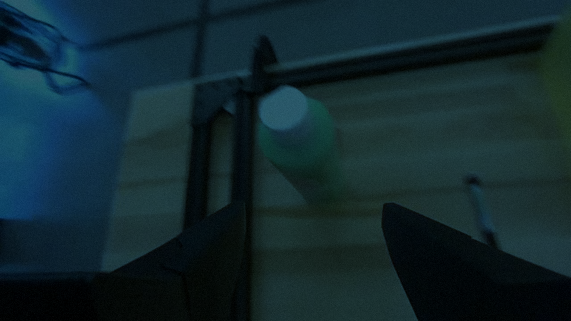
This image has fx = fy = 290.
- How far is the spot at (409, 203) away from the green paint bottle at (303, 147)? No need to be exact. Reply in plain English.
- Close to 16 centimeters.
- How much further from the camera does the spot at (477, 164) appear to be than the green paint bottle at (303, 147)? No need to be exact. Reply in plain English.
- The gap is 10 centimeters.
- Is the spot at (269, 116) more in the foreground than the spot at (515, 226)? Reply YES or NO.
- YES
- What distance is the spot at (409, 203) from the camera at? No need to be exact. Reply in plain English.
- Estimated at 28 centimeters.
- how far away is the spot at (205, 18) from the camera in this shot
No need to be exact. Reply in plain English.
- About 162 centimeters from the camera.
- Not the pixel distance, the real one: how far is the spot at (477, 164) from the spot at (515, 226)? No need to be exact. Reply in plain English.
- Estimated: 6 centimeters.
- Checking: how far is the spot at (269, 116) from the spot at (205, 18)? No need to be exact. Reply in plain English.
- Approximately 173 centimeters.
